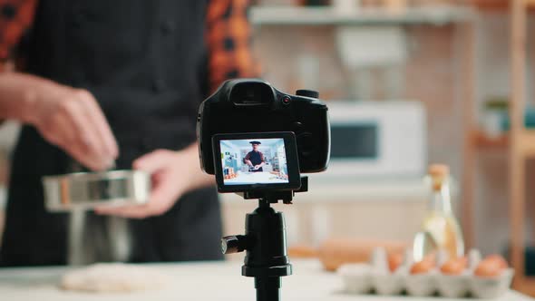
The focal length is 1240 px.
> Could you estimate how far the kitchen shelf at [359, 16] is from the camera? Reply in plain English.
The range from the camera to the kitchen shelf at [359, 16] is 4.39 meters.
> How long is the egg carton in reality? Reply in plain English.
At its longest, the egg carton measures roughly 0.26 meters.
